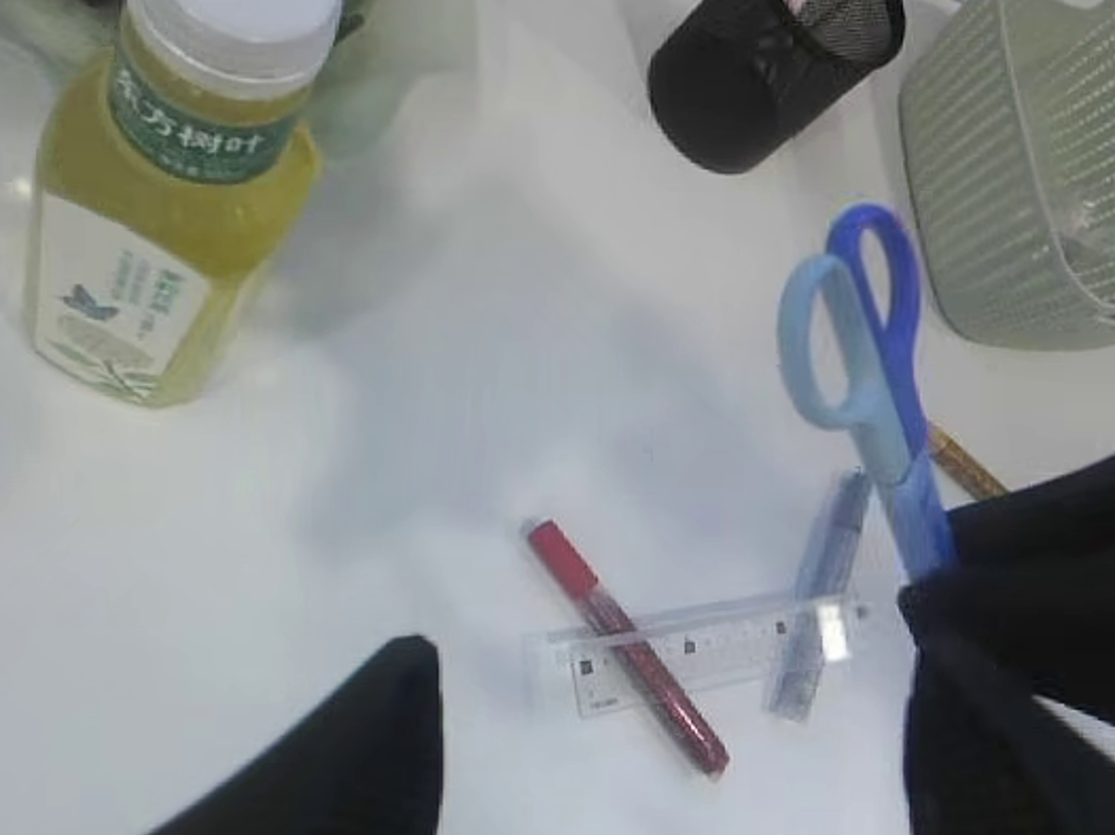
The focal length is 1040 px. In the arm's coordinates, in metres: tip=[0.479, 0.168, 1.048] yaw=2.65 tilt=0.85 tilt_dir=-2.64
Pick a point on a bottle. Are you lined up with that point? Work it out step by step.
Bottle: pixel (179, 160)
Spot straight below the gripper: (212, 741)
Gap right in the image ≈ -0.051 m
Gap up in the image ≈ 0.126 m
Image right, in the arm's axes = (cos(yaw), sin(yaw)) = (cos(2.65), sin(2.65)) = (-0.882, 0.472)
Image up, in the arm's axes = (-sin(yaw), cos(yaw)) = (-0.472, -0.882)
Move = gap right × image right + gap up × image up = -0.051 × (-0.882, 0.472) + 0.126 × (-0.472, -0.882) = (-0.014, -0.135) m
New position = tip + move = (0.479, 0.168) + (-0.014, -0.135) = (0.465, 0.033) m
Distance to move = √((-0.014)² + (-0.135)²) = 0.136 m
Lined up (within 0.02 m)? 0.136 ≥ 0.02, so no
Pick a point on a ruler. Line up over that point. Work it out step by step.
Ruler: pixel (715, 645)
Spot straight below the gripper: (212, 741)
Gap right in the image ≈ 0.200 m
Gap up in the image ≈ 0.045 m
Image right, in the arm's axes = (cos(yaw), sin(yaw)) = (cos(2.65), sin(2.65)) = (-0.882, 0.472)
Image up, in the arm's axes = (-sin(yaw), cos(yaw)) = (-0.472, -0.882)
Move = gap right × image right + gap up × image up = 0.200 × (-0.882, 0.472) + 0.045 × (-0.472, -0.882) = (-0.198, 0.055) m
New position = tip + move = (0.479, 0.168) + (-0.198, 0.055) = (0.281, 0.223) m
Distance to move = √((-0.198)² + 0.055²) = 0.205 m
Lined up before the move (within 0.02 m)? 0.205 ≥ 0.02, so no
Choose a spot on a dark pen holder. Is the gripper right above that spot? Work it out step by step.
Dark pen holder: pixel (749, 68)
Spot straight below the gripper: (212, 741)
Gap right in the image ≈ 0.178 m
Gap up in the image ≈ 0.298 m
Image right, in the arm's axes = (cos(yaw), sin(yaw)) = (cos(2.65), sin(2.65)) = (-0.882, 0.472)
Image up, in the arm's axes = (-sin(yaw), cos(yaw)) = (-0.472, -0.882)
Move = gap right × image right + gap up × image up = 0.178 × (-0.882, 0.472) + 0.298 × (-0.472, -0.882) = (-0.298, -0.179) m
New position = tip + move = (0.479, 0.168) + (-0.298, -0.179) = (0.181, -0.011) m
Distance to move = √((-0.298)² + (-0.179)²) = 0.348 m
Lined up (within 0.02 m)? 0.348 ≥ 0.02, so no
